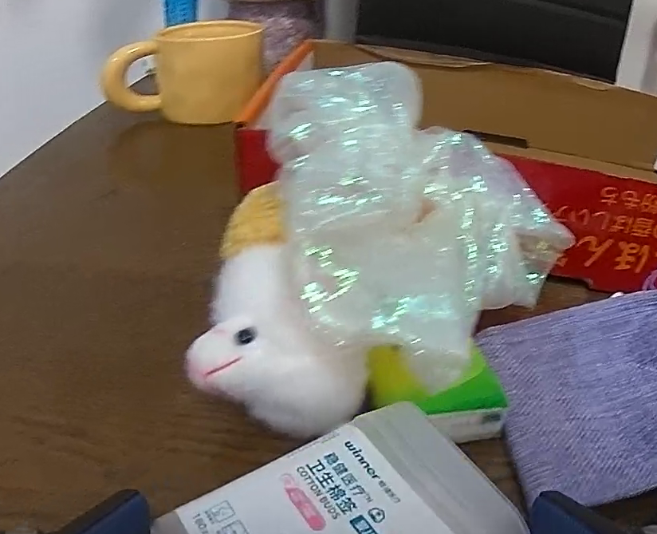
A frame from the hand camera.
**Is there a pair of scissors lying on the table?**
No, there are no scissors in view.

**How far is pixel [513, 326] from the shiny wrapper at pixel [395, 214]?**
10.4 centimetres

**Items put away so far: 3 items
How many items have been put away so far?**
So far, 3 items have been put away.

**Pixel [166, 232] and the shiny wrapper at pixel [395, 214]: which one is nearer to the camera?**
The shiny wrapper at pixel [395, 214]

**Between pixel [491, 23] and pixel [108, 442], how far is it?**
48.2 centimetres

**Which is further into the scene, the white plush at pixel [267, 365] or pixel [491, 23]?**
Pixel [491, 23]

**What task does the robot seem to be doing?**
Tidying items on a table

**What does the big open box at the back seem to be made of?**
It seems to be made of cardboard.

